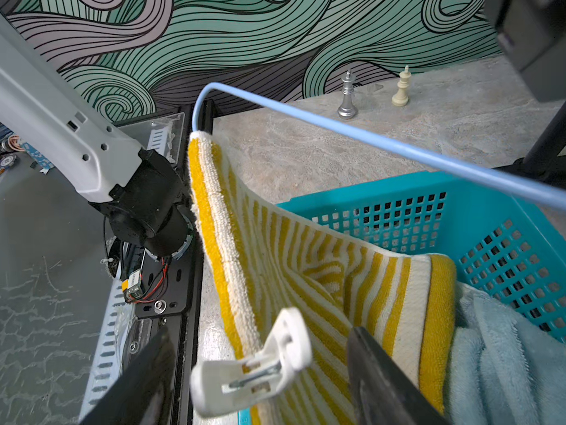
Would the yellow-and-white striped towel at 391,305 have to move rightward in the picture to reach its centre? No
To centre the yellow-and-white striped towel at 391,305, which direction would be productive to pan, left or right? Right
